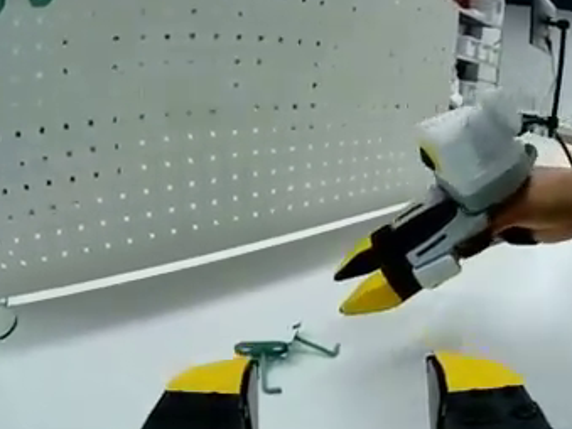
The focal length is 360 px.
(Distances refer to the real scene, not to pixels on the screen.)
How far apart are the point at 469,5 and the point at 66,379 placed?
18.036ft

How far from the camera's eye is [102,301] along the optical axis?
0.338 metres

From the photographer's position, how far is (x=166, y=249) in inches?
15.32

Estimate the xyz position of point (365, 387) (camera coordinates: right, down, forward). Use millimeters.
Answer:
(59, 140, 257)

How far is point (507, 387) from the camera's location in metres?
0.075

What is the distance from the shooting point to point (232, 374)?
0.098m

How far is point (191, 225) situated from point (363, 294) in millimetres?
215

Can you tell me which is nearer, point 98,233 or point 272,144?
point 98,233

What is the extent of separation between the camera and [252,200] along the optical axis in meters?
0.427

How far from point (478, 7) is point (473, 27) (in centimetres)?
43.3

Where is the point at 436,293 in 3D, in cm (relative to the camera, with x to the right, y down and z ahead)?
(16.7, 9.1, 37.0)

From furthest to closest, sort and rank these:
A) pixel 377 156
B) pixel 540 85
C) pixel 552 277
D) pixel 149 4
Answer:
pixel 540 85 > pixel 377 156 > pixel 552 277 > pixel 149 4

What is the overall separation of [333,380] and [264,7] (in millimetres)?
367

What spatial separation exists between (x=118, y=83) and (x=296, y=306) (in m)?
0.279

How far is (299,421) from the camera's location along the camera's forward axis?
230mm

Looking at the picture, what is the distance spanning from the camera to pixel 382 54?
44.2 cm

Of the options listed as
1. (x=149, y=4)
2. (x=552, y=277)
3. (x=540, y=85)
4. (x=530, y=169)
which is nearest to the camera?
(x=530, y=169)

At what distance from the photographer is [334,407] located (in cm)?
24.0

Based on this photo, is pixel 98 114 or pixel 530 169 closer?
pixel 530 169

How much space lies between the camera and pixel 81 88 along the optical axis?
279 millimetres

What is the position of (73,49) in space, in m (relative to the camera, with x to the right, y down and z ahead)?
(-0.201, -0.143, 0.259)

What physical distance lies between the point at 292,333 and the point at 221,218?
6.41 inches

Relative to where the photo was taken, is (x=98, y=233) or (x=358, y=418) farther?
(x=98, y=233)
